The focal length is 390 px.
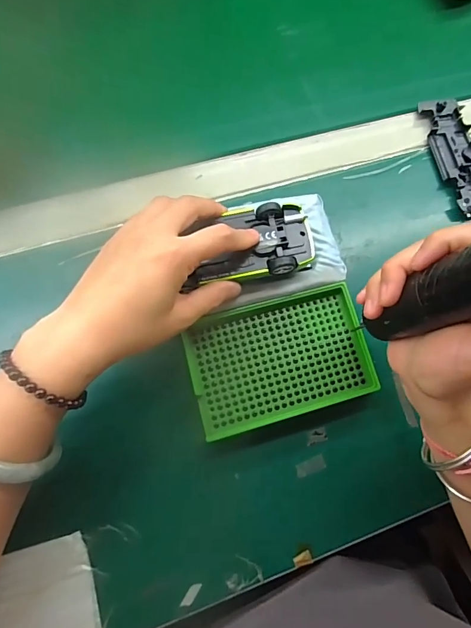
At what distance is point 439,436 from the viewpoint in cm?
24.9

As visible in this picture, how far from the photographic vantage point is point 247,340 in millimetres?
318

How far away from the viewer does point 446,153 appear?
0.364m

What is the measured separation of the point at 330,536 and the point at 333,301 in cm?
18.3

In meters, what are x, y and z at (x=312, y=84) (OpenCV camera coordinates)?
(0.081, -0.239, 0.395)

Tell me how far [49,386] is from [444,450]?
0.804ft

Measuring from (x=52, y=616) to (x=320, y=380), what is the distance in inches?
9.68

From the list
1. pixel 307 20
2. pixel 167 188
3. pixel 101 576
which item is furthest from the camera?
pixel 307 20

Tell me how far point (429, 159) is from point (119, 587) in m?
0.444

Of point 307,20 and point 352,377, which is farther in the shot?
point 307,20

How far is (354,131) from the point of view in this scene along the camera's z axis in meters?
0.375

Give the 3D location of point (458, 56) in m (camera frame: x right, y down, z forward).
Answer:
(0.236, -0.274, 0.386)

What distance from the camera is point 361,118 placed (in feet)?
1.250

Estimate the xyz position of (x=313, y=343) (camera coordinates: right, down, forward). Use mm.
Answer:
(64, 23, 318)

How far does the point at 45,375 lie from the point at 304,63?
387 millimetres

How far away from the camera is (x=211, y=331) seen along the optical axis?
32.0 cm

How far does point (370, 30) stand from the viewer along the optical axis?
1.325ft

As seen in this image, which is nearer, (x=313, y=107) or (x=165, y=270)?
(x=165, y=270)

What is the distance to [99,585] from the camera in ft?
0.967

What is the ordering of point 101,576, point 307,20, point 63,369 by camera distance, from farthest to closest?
point 307,20 > point 101,576 > point 63,369

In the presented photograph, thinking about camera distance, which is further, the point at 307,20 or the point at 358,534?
the point at 307,20

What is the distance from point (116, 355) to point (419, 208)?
0.983 feet

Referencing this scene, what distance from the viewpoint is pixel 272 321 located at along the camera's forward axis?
321mm
